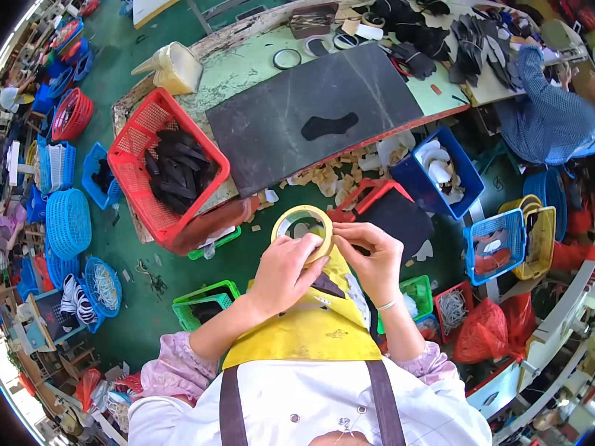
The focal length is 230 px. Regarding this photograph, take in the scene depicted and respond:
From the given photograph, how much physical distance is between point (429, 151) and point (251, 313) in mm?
1069

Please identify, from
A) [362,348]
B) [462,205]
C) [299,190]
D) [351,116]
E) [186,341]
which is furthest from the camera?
[299,190]

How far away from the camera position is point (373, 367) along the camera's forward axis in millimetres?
204

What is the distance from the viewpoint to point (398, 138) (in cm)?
126.3

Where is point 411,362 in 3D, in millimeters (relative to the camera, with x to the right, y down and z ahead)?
(187, 238, 297)

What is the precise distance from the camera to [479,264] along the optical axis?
1.03 meters

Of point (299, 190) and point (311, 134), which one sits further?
point (299, 190)

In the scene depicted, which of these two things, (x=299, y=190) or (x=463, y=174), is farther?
(x=299, y=190)

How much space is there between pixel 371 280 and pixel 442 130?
1.02 metres

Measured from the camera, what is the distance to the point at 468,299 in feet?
4.05

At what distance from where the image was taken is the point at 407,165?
1027mm

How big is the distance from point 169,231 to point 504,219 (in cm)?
175.0

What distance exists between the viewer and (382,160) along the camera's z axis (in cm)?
130.8

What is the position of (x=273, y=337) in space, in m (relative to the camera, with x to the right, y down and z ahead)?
(-0.031, 0.142, 0.259)

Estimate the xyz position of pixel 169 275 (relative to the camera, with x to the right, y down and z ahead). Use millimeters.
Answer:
(-954, 393, 1475)

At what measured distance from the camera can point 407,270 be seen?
1391mm

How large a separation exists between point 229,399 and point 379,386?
0.494 feet

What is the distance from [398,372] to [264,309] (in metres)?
0.19

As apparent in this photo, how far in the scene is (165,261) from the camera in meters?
1.47

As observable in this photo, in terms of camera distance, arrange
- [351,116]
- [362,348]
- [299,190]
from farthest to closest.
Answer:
[299,190], [351,116], [362,348]

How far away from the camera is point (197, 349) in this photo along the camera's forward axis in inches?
10.76

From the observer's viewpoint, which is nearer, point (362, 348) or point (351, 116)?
point (362, 348)

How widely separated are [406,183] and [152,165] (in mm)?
1267
